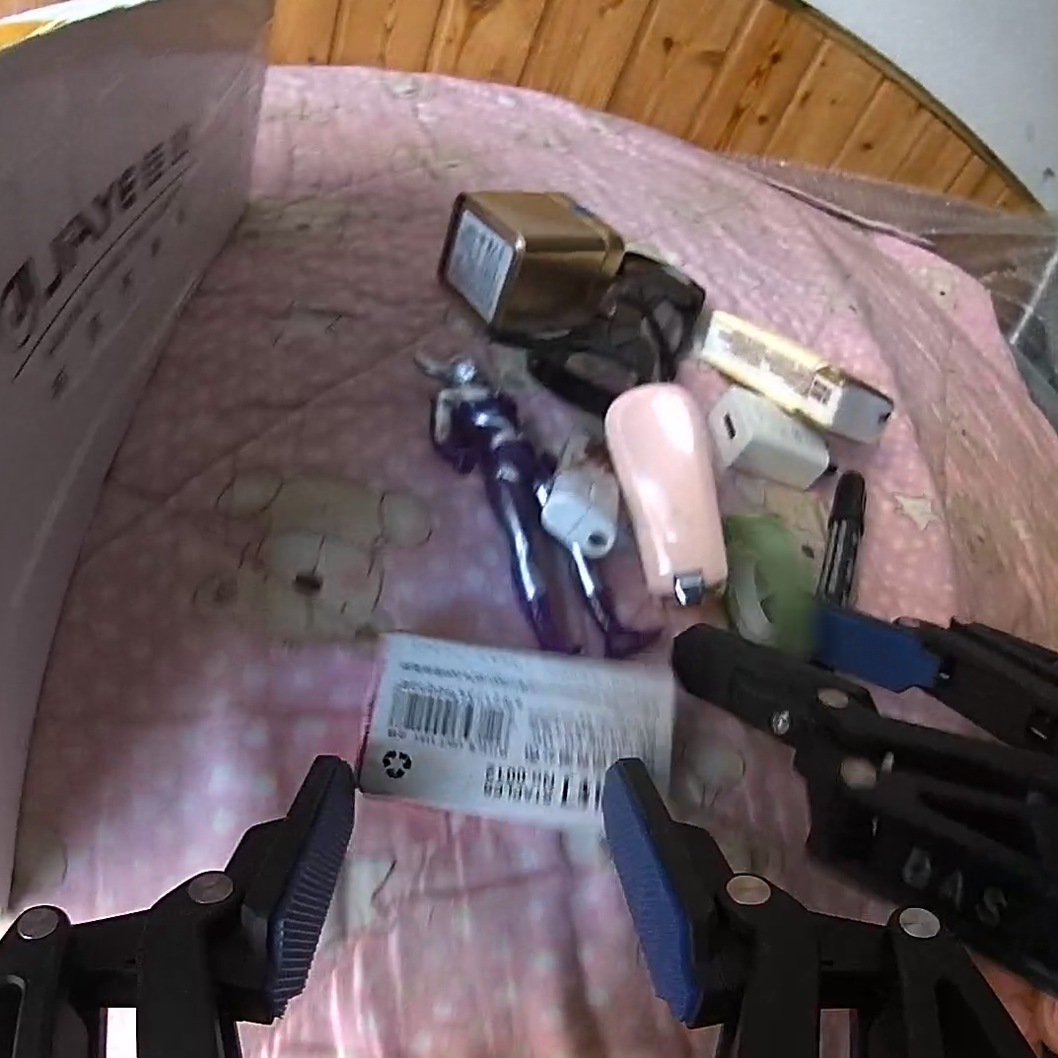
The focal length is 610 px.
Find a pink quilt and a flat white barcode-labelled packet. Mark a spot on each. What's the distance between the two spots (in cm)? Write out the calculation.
Pink quilt: at (581, 159), depth ≈ 34.9 cm
Flat white barcode-labelled packet: at (522, 736), depth ≈ 12.8 cm
Offset in the image plane ≈ 36.5 cm
Depth offset = 34.9 - 12.8 = 22.1 cm
Straight-line distance = sqrt(offset in the image plane^2 + depth offset^2) = sqrt(36.5^2 + 22.1^2) = 42.7 cm
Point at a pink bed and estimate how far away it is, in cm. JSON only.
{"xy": [334, 1046], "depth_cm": 10.2}
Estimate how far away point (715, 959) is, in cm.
6.5
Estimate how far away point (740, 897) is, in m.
0.072
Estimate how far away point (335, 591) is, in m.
0.152
